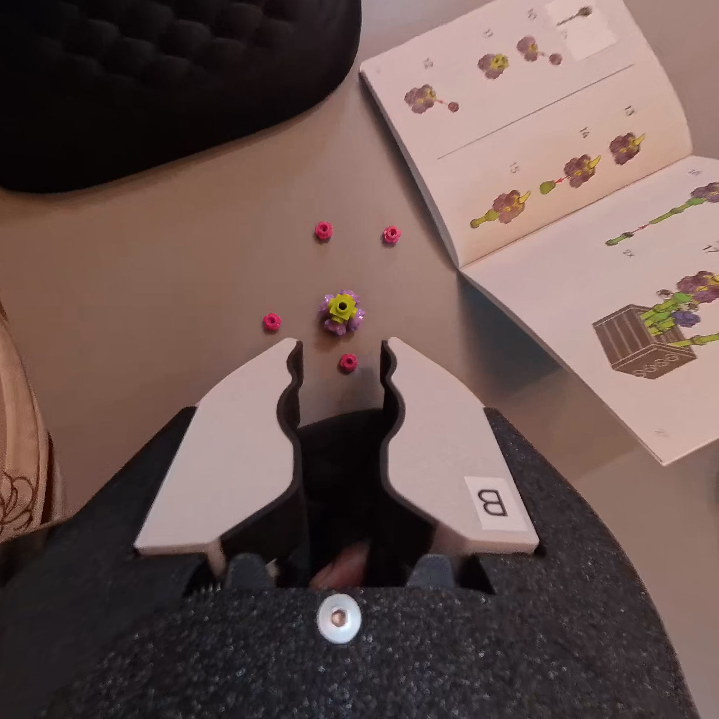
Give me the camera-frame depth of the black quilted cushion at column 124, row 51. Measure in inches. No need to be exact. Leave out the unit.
5
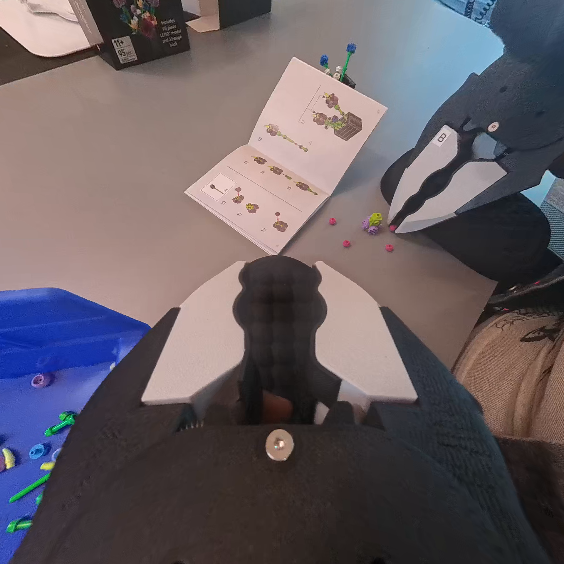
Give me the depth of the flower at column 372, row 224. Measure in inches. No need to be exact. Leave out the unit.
9
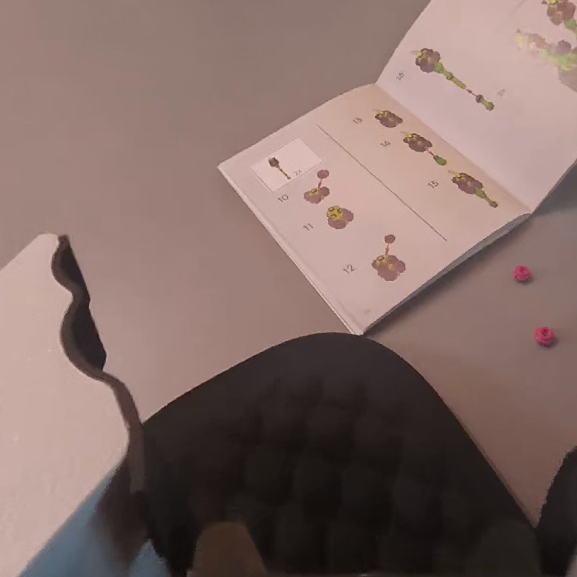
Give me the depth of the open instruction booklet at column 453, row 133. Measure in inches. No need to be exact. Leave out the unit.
10
